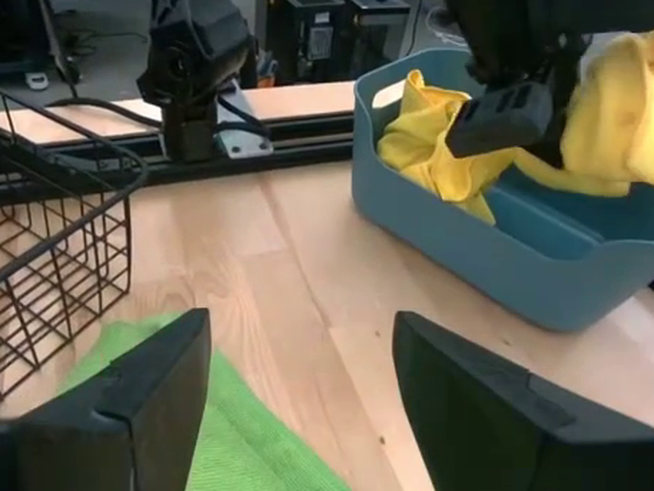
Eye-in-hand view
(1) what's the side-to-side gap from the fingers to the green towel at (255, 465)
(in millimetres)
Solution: left 16
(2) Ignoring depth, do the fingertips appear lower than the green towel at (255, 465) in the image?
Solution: no
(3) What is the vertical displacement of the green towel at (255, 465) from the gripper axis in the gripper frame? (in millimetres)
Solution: down 153
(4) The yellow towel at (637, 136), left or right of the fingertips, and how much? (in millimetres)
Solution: right 201
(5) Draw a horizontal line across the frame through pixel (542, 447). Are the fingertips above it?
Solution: yes
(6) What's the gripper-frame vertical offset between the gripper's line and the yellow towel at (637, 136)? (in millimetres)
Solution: up 23
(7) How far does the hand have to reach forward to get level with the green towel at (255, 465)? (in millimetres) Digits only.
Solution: 106
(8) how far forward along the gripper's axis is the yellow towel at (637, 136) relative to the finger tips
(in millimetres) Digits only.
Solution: 171
